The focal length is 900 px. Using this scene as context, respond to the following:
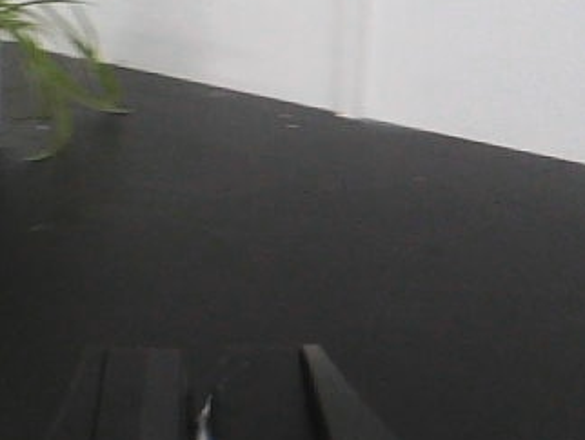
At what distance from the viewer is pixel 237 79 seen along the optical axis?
1.241m

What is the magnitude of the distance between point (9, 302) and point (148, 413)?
0.639m

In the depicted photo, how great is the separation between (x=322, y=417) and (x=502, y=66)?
3.238 feet

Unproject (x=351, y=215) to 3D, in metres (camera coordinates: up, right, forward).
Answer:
(0.005, 0.056, 0.877)

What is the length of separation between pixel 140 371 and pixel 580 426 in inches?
21.27

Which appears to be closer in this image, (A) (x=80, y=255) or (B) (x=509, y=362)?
(B) (x=509, y=362)

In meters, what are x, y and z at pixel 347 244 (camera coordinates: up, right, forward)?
(-0.022, 0.049, 0.820)

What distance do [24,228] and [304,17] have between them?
49.7cm

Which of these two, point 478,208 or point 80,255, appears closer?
point 80,255

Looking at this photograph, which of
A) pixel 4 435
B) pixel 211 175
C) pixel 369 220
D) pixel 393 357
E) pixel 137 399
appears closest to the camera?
pixel 137 399

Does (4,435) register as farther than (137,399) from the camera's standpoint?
Yes

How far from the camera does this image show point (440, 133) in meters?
1.110

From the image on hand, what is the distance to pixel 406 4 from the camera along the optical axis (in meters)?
1.071

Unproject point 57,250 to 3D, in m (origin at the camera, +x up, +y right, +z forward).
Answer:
(-0.027, -0.209, 0.786)

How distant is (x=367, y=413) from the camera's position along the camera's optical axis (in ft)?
0.339

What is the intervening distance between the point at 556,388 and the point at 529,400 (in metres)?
0.027

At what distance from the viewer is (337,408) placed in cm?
10.3

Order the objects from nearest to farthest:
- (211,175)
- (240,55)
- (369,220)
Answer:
(369,220), (211,175), (240,55)

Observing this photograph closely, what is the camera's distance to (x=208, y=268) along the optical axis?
0.765 m

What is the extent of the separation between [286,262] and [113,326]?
17.2 cm

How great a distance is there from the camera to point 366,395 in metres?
0.613

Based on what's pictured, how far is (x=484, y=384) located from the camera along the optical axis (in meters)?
0.635

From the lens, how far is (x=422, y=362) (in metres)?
0.653
